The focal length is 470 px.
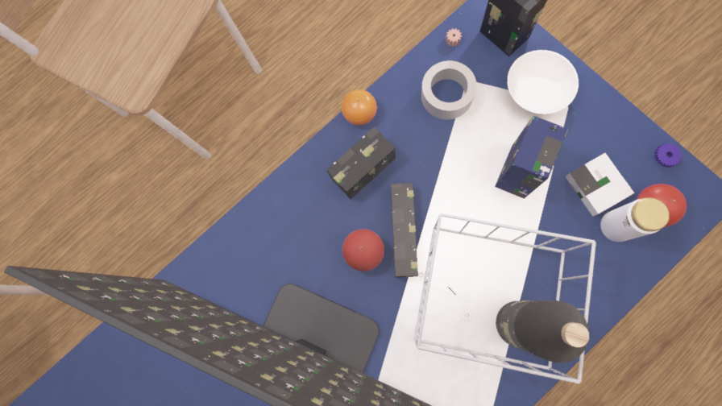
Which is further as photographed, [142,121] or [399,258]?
[142,121]

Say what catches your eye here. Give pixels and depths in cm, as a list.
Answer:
- monitor [238, 337]: 65.3 cm
- jar [635, 219]: 80.1 cm
- box [362, 163]: 93.0 cm
- gear [453, 37]: 102.5 cm

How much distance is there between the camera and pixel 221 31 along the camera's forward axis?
6.057ft

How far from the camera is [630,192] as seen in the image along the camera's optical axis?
918 mm

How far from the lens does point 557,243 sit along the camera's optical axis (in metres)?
0.938

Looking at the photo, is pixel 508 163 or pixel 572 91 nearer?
pixel 508 163

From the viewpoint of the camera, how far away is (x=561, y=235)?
78.4 centimetres

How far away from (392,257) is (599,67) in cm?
122.4

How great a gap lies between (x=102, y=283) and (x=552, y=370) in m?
0.759

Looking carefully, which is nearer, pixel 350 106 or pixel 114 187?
pixel 350 106

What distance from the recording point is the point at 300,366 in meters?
0.640

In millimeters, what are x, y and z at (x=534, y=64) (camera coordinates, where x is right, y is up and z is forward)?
(369, 296, 1004)

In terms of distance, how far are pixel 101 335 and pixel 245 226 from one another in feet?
1.214

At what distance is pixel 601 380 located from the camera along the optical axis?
4.845ft

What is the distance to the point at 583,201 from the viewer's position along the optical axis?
37.20 inches

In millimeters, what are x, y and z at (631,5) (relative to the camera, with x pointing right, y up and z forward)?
(987, 722, 1723)

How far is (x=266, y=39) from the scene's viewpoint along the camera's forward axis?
1.822m

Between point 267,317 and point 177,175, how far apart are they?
98.7 cm
